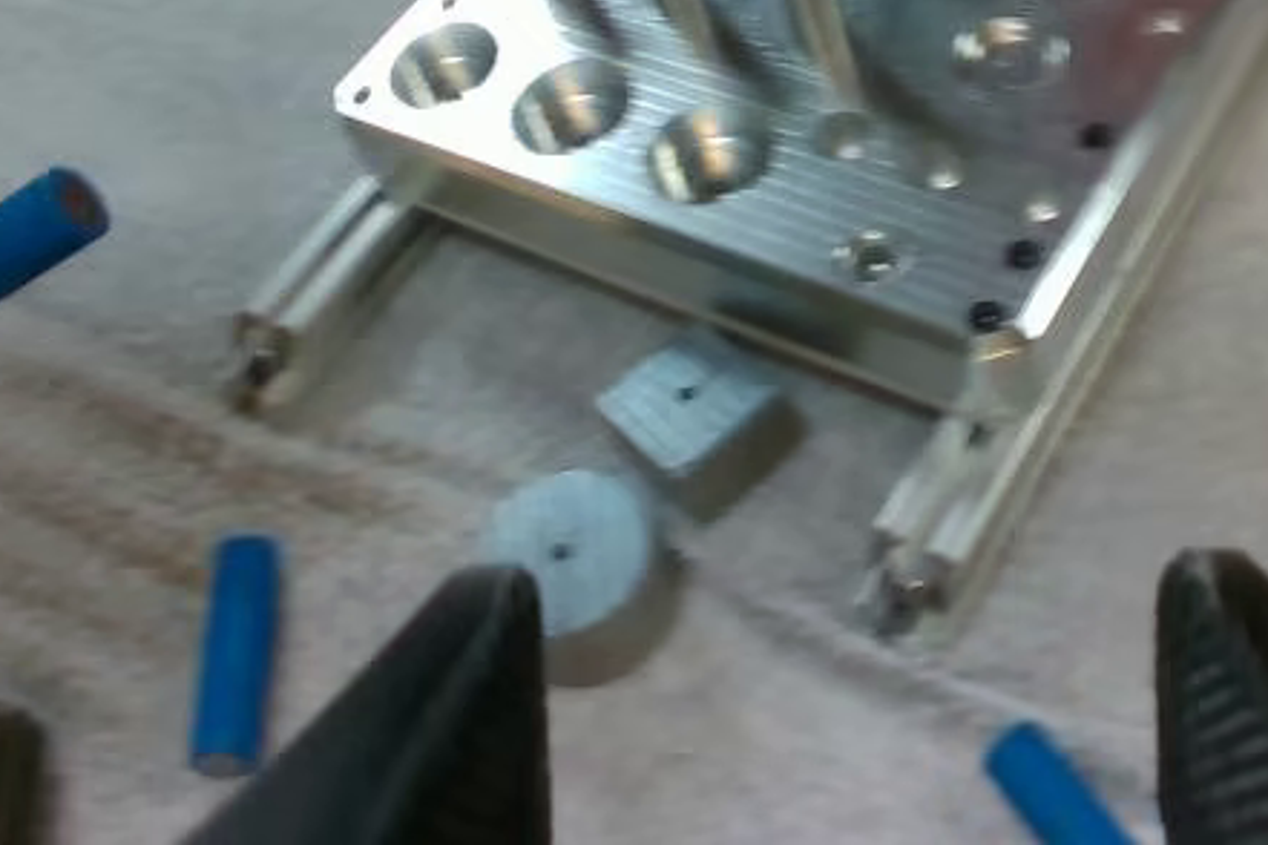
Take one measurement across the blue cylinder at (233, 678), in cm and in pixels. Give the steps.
Actual span ≈ 6.7 cm
Edge pixels: (222, 774), (251, 535)
Apparent span = √((251 - 222)² + (774 - 535)²) = 241 px
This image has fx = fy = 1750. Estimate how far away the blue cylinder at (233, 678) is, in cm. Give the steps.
Distance = focal length × actual span / apparent span = 1750 × 6.7 / 241 = 48.7 cm
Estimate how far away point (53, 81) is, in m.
0.69
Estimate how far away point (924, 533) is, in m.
0.46
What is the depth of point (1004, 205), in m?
0.47
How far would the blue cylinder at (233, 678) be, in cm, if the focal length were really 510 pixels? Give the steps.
Distance = focal length × actual span / apparent span = 510 × 6.7 / 241 = 14.2 cm
